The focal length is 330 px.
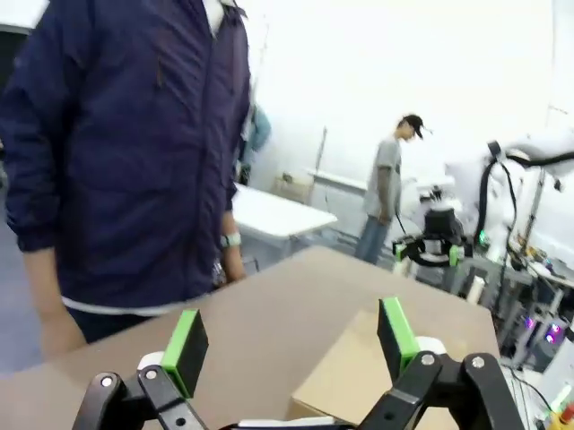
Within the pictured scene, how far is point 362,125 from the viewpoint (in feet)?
13.20

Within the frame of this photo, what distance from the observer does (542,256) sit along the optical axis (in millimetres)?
2055

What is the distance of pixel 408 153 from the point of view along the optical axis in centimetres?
383.7

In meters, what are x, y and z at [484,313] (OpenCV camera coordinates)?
(0.571, 0.273, 0.794)

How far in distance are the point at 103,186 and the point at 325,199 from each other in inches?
146.55

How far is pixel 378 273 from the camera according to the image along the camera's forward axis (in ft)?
3.04

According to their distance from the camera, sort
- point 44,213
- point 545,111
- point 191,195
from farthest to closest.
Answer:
point 545,111 → point 191,195 → point 44,213

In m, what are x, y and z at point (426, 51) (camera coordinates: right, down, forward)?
(1.742, -2.115, 3.440)

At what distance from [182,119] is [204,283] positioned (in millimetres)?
321

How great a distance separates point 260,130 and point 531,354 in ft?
8.44

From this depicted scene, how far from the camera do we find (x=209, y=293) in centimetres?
64.1

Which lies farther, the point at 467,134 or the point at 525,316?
the point at 467,134

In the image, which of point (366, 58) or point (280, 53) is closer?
point (366, 58)

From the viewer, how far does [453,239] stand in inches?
21.88

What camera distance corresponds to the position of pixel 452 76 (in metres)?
3.37

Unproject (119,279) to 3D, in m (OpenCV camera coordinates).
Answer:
(-0.268, 0.095, 0.465)

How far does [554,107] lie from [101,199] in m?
4.39

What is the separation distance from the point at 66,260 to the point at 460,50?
430.7cm

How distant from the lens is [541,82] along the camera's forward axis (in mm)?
2784

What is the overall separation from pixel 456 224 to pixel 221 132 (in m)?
0.47

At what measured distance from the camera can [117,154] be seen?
411 millimetres

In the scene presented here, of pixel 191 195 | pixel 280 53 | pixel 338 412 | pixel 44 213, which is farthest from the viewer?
pixel 280 53

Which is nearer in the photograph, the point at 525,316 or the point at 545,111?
the point at 525,316
